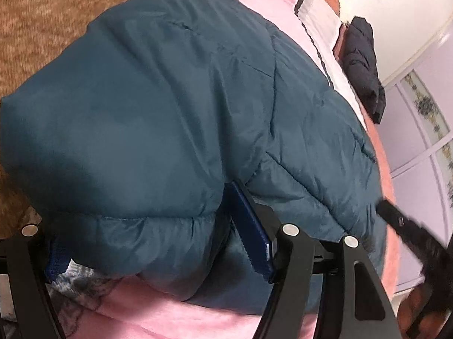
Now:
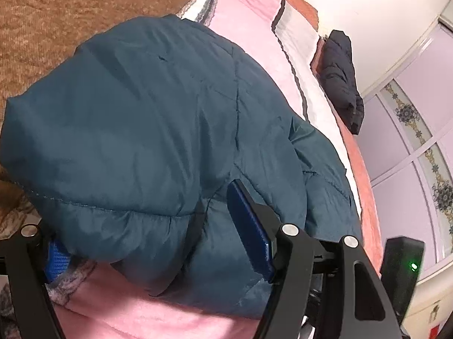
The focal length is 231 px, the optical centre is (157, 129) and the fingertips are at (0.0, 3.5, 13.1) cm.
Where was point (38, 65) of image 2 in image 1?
[63, 35]
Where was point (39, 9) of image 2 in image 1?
out of view
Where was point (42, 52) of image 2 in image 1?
[68, 22]
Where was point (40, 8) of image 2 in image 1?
out of view
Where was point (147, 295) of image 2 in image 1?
[176, 299]
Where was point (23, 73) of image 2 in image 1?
[46, 43]
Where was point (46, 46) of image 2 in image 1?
[72, 15]
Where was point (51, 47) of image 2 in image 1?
[77, 16]
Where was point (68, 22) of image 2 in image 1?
out of view
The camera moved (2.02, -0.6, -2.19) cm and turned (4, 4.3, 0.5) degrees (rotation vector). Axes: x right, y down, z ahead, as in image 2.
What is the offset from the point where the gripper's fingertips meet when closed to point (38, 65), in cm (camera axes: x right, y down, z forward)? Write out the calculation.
Same point in image 1: (63, 35)
Lens distortion: too large to triangulate
Estimated depth ≈ 19.5 cm
Right of the camera ≈ -11.5 cm
Down from the camera ≈ -6.2 cm
From the fingertips = (right, down, depth) − fingertips = (-11.5, -6.2, 19.5) − (0.0, 3.5, 13.1) = (-11.5, -9.7, 6.4) cm
Between the fingers? no
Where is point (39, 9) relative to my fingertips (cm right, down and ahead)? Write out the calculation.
Same point in image 1: out of view, so can't triangulate
Estimated depth ≈ 23.0 cm
Right of the camera ≈ -14.6 cm
Down from the camera ≈ -14.8 cm
From the fingertips = (right, down, depth) − fingertips = (-14.6, -14.8, 23.0) − (0.0, 3.5, 13.1) = (-14.6, -18.3, 9.9) cm
Between the fingers? no
